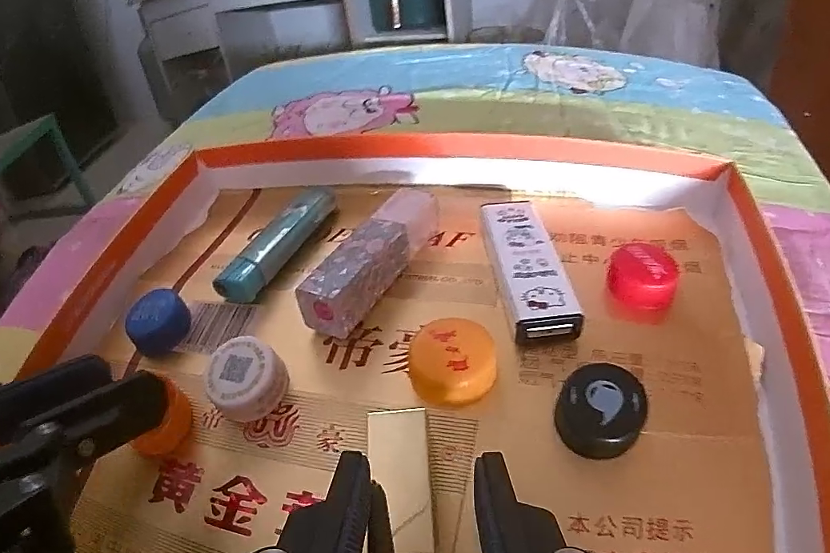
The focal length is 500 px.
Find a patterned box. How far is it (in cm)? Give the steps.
Pixel: (365, 263)
Endpoints: (345, 240), (394, 281)
Size in the image = √((394 - 345)² + (281 - 240)²) = 64 px
Actual size ≈ 2.5 cm
Depth = focal length · actual size / size in the image = 500 · 2.5 / 64 = 19.5 cm
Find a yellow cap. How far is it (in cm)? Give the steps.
Pixel: (453, 359)
Endpoints: (448, 317), (456, 407)
Size in the image = √((456 - 448)² + (407 - 317)²) = 90 px
Actual size ≈ 3.1 cm
Depth = focal length · actual size / size in the image = 500 · 3.1 / 90 = 17.2 cm
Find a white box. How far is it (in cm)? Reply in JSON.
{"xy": [533, 271], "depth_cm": 18.2}
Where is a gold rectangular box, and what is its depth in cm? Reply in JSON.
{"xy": [407, 495], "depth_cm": 12.9}
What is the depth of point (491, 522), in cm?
9.4
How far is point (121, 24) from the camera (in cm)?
181.6
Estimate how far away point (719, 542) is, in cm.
12.2
